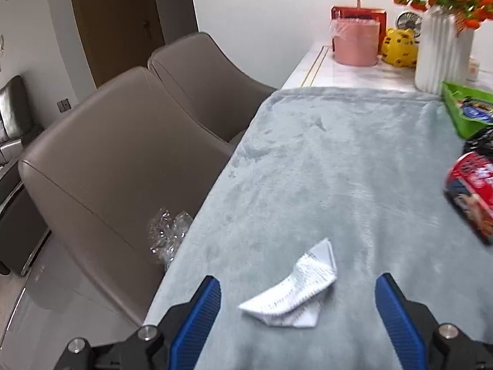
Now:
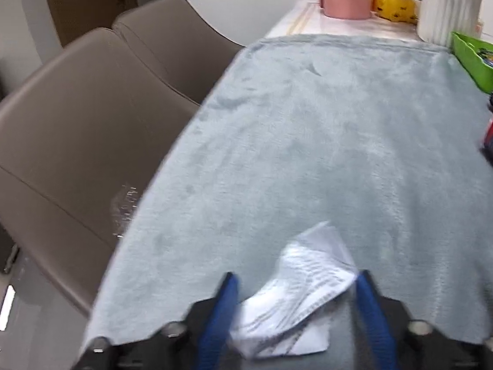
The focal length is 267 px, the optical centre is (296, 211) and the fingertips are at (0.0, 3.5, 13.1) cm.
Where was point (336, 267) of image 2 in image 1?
[325, 272]
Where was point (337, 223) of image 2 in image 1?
[332, 243]
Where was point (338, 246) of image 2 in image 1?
[331, 257]
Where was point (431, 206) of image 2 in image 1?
[394, 235]
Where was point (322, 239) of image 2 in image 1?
[323, 252]
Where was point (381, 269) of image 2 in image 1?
[353, 275]
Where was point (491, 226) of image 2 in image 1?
[440, 250]
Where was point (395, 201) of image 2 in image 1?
[368, 232]
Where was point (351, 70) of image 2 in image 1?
[350, 125]
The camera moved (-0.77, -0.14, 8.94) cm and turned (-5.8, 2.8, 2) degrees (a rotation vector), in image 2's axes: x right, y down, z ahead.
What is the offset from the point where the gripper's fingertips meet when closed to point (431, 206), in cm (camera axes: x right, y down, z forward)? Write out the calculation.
In image 1: (394, 235)
Lens distortion: too large to triangulate
Estimated depth ≈ 16.3 cm
Right of the camera ≈ 9.1 cm
Down from the camera ≈ -0.3 cm
Offset = (right, down, depth) - fingertips = (9.1, -0.3, 16.3) - (0.0, 3.5, 13.1) = (9.1, -3.8, 3.2) cm
Between the fingers? no
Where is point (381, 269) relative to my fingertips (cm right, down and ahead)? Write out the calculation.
In image 1: (353, 275)
Lens distortion: small
Without the rotation = (353, 275) rotated by (5.8, -2.8, -2) degrees = (340, 245)
Disparity in x = 340 - 381 = -41 px
Pixels from centre = 340 - 296 = 44 px
Depth = (focal length * move right - pixels from centre * move ahead) / disparity = (267 * (-0.77) - 44 * 8.94) / (-41) = (-205.59 - 393.36) / (-41) = -598.95 / (-41) = 14.6 cm
Right of the camera ≈ 4.9 cm
Down from the camera ≈ 3.4 cm
Offset = (right, down, depth) - fingertips = (4.9, 3.4, 14.6) - (0.0, 3.5, 13.1) = (4.9, -0.1, 1.5) cm
Between the fingers? maybe
